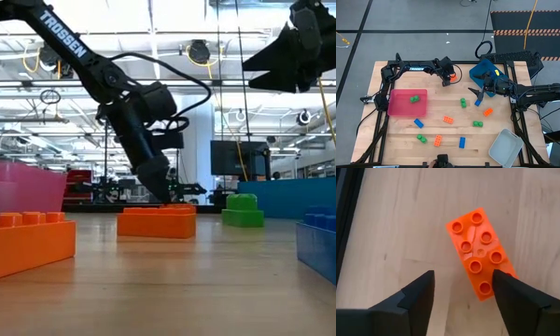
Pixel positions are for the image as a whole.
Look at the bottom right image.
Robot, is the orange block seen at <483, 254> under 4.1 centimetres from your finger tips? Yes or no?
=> yes
